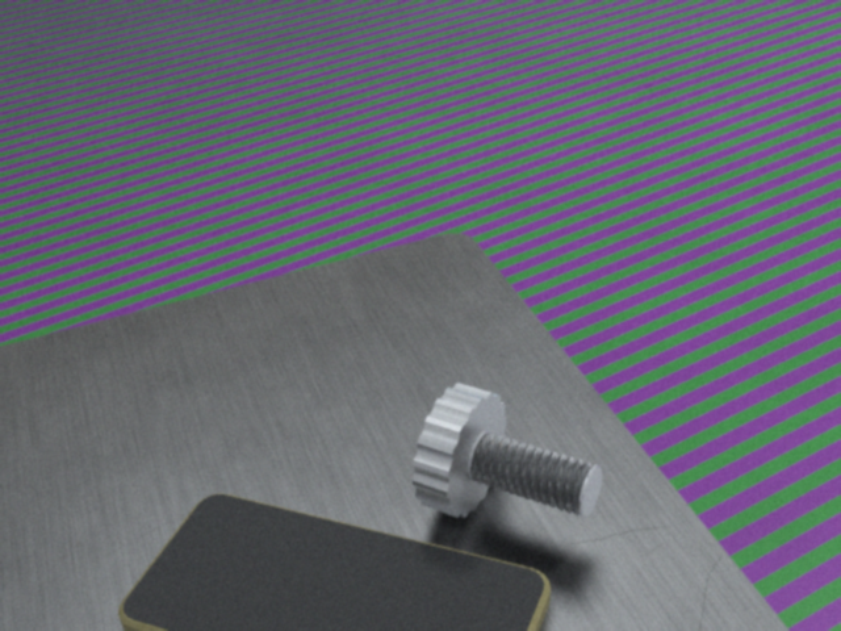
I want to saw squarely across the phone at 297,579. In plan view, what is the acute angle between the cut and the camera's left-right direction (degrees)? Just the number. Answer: 65
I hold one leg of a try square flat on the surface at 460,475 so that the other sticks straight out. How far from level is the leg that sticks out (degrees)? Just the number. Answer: 1
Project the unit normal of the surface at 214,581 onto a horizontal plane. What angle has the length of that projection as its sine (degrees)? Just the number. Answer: 0
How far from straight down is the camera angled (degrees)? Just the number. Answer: 55
